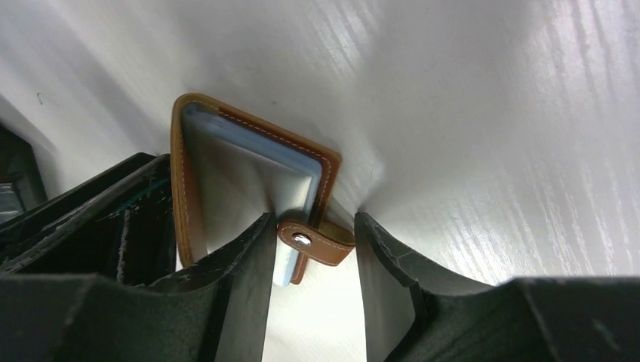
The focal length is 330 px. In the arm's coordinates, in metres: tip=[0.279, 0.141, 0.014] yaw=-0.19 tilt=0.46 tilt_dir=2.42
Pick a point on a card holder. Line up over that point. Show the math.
Card holder: pixel (250, 170)
Spot straight below the gripper: (316, 215)
Gap right in the image ≈ -0.029 m
Gap up in the image ≈ 0.021 m
Image right, in the arm's axes = (cos(yaw), sin(yaw)) = (cos(-0.19), sin(-0.19)) = (0.982, -0.189)
Image up, in the arm's axes = (-sin(yaw), cos(yaw)) = (0.189, 0.982)
Move = gap right · image right + gap up · image up = -0.029 · (0.982, -0.189) + 0.021 · (0.189, 0.982) = (-0.025, 0.026) m
Target = tip + move = (0.279, 0.141) + (-0.025, 0.026) = (0.254, 0.167) m
Length of the move = √((-0.025)² + 0.026²) = 0.036 m
Already lined up (within 0.02 m)? 0.036 ≥ 0.02, so no
